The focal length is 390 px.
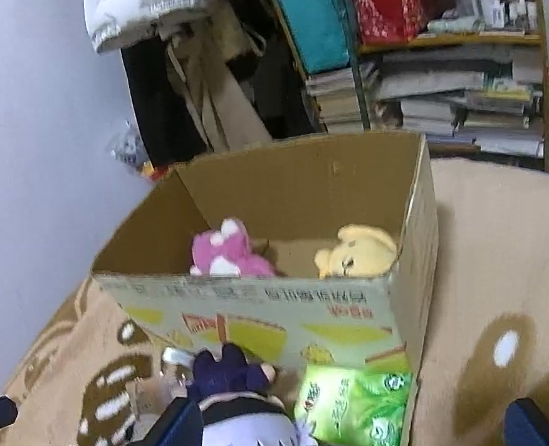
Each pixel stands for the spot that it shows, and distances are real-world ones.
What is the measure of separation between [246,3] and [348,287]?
47.29 inches

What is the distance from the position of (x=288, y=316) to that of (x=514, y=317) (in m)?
0.165

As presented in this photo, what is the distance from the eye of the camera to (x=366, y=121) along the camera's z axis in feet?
3.166

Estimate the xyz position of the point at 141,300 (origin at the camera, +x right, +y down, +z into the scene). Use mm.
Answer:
(-102, 55, 279)

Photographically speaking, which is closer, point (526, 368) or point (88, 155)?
point (526, 368)

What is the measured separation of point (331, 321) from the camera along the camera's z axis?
0.681ft

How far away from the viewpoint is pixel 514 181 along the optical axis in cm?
34.7

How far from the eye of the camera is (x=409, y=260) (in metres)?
0.200

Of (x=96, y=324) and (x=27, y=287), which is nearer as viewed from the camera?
(x=96, y=324)

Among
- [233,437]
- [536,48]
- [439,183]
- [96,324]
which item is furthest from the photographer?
[536,48]

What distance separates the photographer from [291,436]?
201 mm

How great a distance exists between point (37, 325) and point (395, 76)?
1.384 meters

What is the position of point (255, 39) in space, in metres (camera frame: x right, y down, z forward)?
(-0.085, -0.592, 1.154)

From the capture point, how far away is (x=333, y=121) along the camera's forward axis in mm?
1142

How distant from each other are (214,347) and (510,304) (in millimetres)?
234

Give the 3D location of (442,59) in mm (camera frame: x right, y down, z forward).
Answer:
(425, -464, 918)

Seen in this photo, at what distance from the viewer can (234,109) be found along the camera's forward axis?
3.902ft

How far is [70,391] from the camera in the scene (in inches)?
14.83

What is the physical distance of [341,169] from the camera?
12.19 inches

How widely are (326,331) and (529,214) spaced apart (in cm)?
23.4

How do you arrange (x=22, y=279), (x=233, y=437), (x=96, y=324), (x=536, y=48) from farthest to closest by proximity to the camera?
1. (x=22, y=279)
2. (x=536, y=48)
3. (x=96, y=324)
4. (x=233, y=437)

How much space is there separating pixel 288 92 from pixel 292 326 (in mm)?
1116
